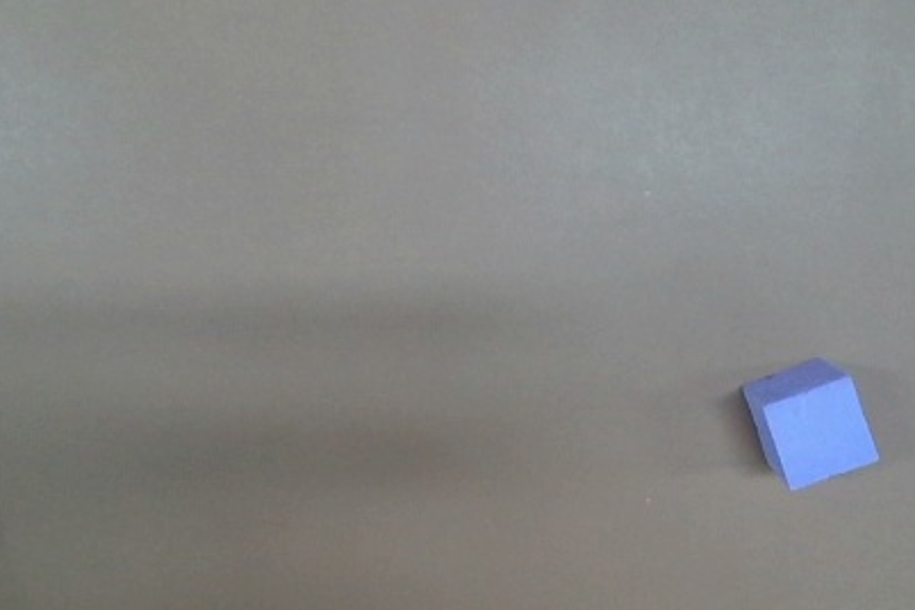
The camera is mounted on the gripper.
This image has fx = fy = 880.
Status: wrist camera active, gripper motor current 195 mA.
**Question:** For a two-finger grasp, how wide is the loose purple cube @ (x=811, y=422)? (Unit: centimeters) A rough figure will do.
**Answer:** 7

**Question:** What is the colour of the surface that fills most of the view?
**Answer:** The surface is a brownish grey.

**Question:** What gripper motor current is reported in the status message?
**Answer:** 195 mA

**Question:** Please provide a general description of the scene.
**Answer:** A single bluish-purple cube rests on a plain, brownish-grey surface towards the lower right of the view. The remainder of the surface is empty, with soft shadows and faint patches of reflected light across it.

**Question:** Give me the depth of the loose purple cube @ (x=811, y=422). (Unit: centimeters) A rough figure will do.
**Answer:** 55

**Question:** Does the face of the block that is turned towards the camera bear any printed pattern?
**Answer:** No, that face appears plain, with no printed pattern.

